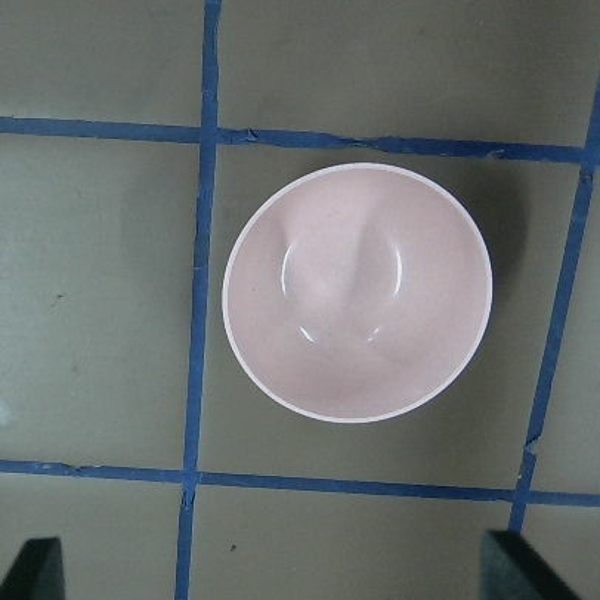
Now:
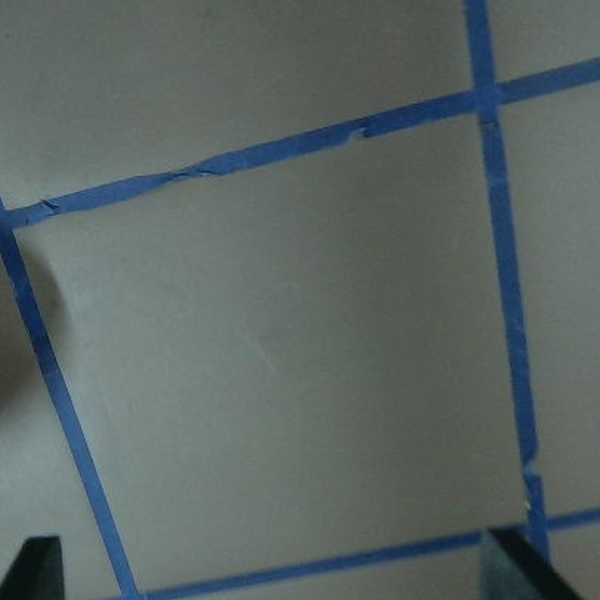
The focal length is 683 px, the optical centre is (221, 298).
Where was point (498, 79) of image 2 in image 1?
out of view
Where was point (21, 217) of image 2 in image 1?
[227, 136]
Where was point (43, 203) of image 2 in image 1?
[249, 130]
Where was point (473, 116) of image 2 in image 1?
[578, 166]
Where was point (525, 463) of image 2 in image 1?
[528, 442]
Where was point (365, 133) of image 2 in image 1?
[500, 155]
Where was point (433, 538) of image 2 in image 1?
[441, 484]
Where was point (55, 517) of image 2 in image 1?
[153, 386]
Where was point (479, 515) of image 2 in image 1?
[479, 475]
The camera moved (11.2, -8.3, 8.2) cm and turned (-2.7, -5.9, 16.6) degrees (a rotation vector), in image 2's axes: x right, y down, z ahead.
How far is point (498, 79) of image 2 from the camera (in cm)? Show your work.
In image 1: out of view, so can't triangulate
Estimated depth ≈ 30.5 cm
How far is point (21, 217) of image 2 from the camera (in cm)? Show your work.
In image 1: (227, 136)
Lens distortion: small
Without the rotation = (227, 136) rotated by (2.7, 5.9, -16.6) degrees = (245, 96)
Disparity in x = 245 − 21 = 224 px
Pixels from centre = 245 − 221 = 24 px
Depth = (focal length × move right − pixels from centre × move ahead) ÷ disparity = (683 × 11.2 − 24 × 8.2) ÷ 224 = (7649.6 − 196.8) ÷ 224 = 7452.8 ÷ 224 = 33.3 cm
